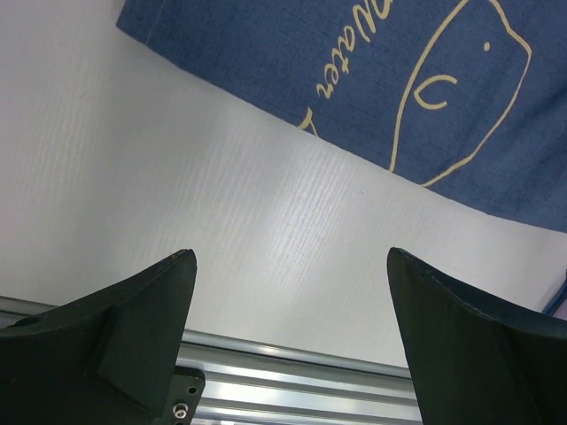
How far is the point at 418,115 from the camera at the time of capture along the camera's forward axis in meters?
0.287

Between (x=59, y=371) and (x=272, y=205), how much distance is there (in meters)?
0.225

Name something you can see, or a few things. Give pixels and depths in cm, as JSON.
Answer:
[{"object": "dark blue rectangular cloth mat", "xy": [267, 53], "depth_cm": 24.3}]

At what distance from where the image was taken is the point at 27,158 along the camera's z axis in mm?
229

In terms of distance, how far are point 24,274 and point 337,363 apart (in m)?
0.290

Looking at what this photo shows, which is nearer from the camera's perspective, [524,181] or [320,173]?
[320,173]

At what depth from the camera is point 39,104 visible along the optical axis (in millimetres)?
221

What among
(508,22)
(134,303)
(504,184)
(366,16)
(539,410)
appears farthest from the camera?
(504,184)

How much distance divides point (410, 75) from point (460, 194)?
0.398 feet

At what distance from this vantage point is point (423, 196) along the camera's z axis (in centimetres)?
31.7

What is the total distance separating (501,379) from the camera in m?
0.067

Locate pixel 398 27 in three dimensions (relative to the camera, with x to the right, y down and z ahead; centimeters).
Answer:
(8.3, -14.0, 25.9)

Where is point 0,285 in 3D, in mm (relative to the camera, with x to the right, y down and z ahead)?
(-211, 53, 251)

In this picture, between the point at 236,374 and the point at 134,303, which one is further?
the point at 236,374

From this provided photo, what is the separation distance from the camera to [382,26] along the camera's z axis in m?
0.255

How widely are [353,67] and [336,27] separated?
3.1 cm

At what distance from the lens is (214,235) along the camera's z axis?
10.99 inches

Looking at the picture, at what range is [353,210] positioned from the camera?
0.996 feet
